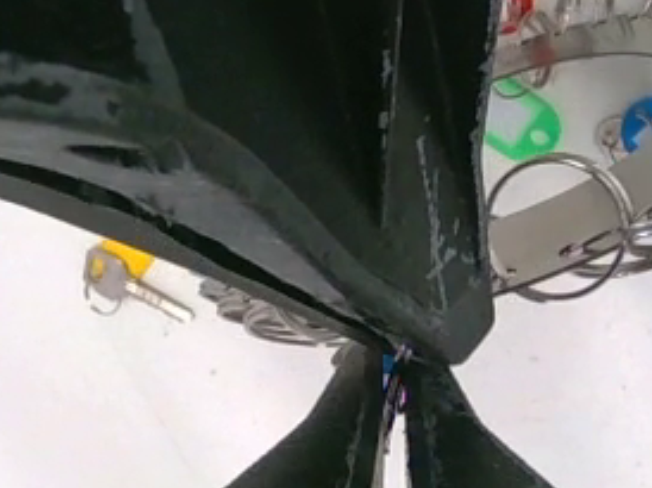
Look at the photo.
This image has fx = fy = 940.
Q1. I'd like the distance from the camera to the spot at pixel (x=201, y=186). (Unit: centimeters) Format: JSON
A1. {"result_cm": 7.5}

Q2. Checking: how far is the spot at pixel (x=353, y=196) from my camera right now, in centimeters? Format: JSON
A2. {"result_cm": 10.6}

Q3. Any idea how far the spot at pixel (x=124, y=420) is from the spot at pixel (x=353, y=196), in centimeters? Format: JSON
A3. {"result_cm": 38.9}

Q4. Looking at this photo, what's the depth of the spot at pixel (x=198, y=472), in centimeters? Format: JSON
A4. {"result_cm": 46.6}

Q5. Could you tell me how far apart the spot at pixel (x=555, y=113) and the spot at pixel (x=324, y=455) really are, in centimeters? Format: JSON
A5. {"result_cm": 21.2}

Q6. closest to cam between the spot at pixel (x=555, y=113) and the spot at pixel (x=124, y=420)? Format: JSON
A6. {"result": "spot at pixel (x=555, y=113)"}

